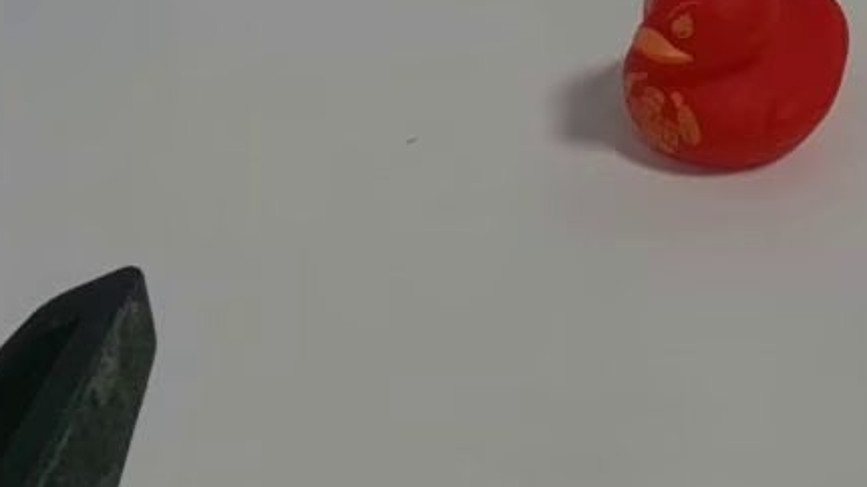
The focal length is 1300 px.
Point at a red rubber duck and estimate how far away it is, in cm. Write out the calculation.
Pixel: (737, 53)
Endpoints: (638, 31), (834, 96)
Apparent span = sqrt((834 - 638)^2 + (96 - 31)^2) = 206 px
Physical span ≈ 4.3 cm
Distance = focal length * physical span / apparent span = 1300 * 4.3 / 206 = 27.1 cm
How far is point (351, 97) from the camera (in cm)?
29.6
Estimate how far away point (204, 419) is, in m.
0.232
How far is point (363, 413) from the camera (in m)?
0.231
